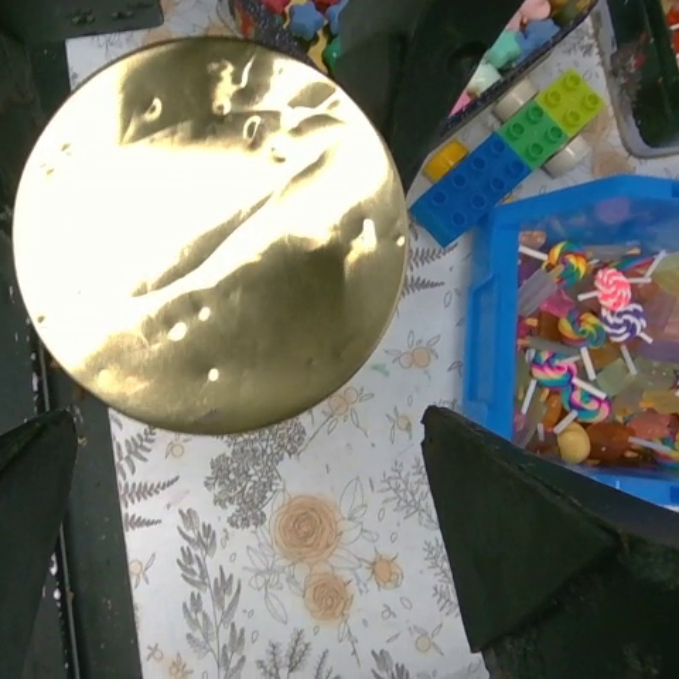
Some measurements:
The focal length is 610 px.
<question>Can I get the width of the tin? (Unit: inches) Format: JSON</question>
<answer>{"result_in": 3.2}</answer>
<question>So how far away from us is the tin in this picture? (Unit: inches) Format: JSON</question>
<answer>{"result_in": 5.0}</answer>
